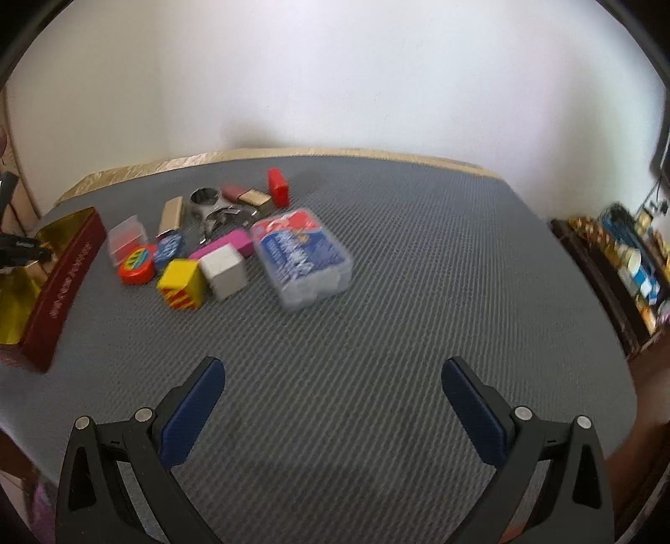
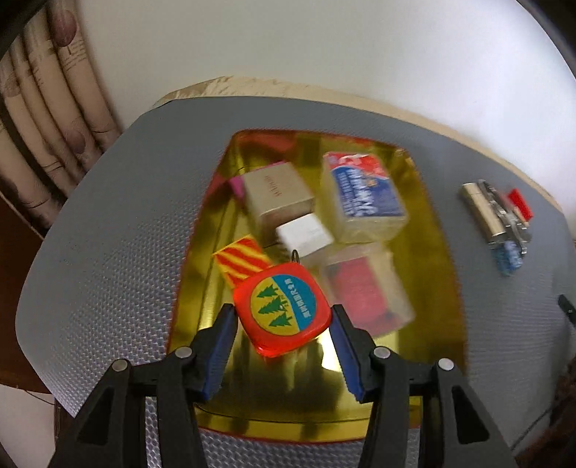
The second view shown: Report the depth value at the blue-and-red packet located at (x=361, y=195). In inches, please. 7.3 inches
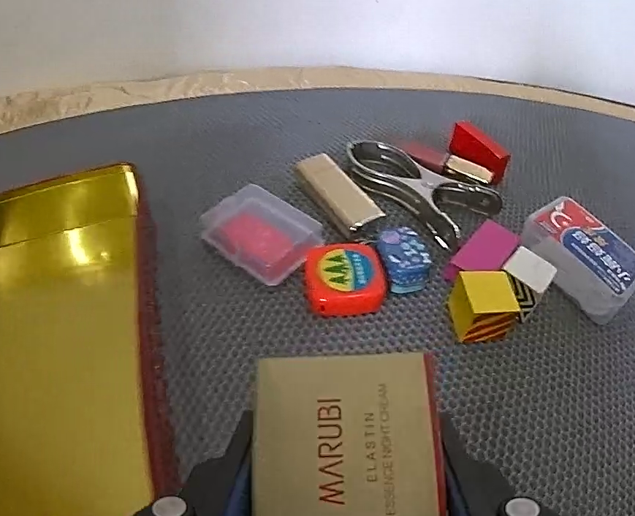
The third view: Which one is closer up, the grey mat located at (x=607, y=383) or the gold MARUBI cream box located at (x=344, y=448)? the gold MARUBI cream box
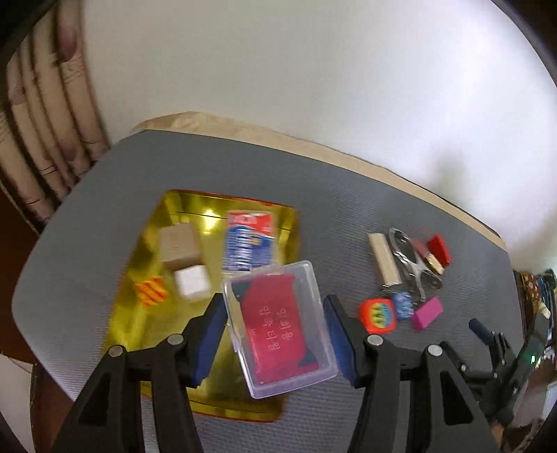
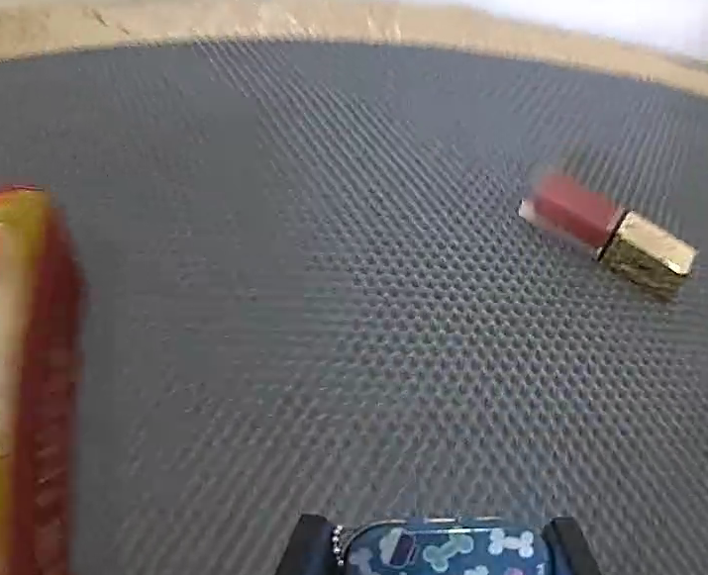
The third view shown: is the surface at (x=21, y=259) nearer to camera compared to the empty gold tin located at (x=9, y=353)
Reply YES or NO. NO
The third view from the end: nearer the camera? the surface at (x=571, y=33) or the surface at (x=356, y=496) the surface at (x=356, y=496)
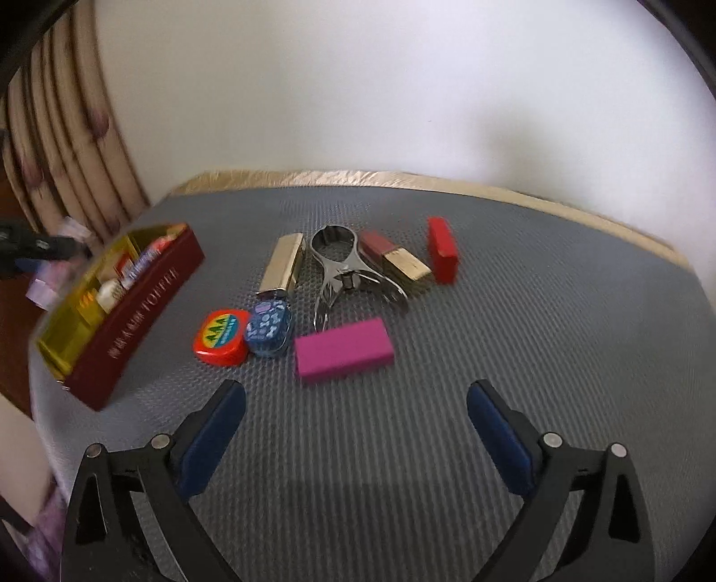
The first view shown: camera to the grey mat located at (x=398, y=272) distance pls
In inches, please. 9.2 inches
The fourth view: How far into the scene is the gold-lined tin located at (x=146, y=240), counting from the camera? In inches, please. 9.2 inches
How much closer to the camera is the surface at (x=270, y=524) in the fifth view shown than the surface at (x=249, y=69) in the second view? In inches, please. 7.2 inches
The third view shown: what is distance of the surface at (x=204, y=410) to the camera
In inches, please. 9.1 inches
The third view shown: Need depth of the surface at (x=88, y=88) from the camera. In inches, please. 19.4 inches
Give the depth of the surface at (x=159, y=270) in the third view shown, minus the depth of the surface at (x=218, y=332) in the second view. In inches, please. 8.4 inches
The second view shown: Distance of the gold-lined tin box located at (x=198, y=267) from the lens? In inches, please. 5.8 inches
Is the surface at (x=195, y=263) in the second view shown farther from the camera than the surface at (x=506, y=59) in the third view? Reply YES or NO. NO
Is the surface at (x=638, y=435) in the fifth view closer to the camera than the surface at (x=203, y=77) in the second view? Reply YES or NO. YES
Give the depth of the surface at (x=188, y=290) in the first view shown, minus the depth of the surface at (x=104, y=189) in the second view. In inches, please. -2.7 inches
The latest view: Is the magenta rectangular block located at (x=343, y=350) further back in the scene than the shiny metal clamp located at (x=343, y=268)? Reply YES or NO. NO
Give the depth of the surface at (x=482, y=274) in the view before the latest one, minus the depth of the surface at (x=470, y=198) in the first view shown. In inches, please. -2.2 inches
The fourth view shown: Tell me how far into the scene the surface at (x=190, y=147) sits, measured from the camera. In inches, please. 15.9 inches
